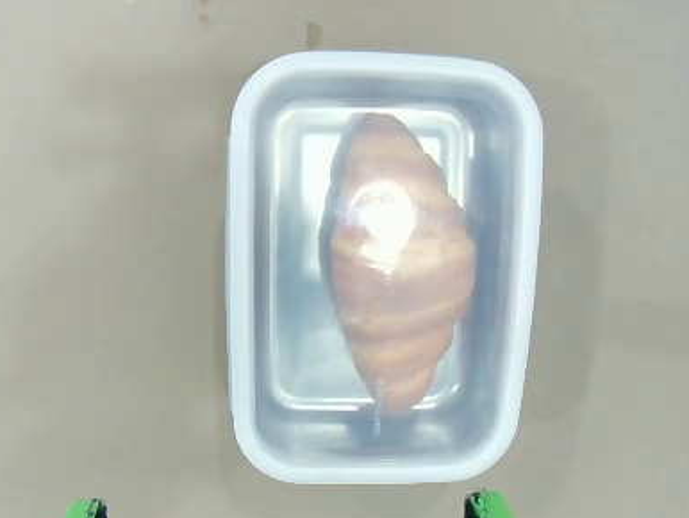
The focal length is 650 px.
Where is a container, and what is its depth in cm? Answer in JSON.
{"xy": [311, 424], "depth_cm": 35.1}
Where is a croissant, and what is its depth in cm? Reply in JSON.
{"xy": [398, 252], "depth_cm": 28.0}
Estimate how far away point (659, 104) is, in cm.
29.6
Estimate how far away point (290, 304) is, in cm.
33.4
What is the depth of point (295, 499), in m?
0.365
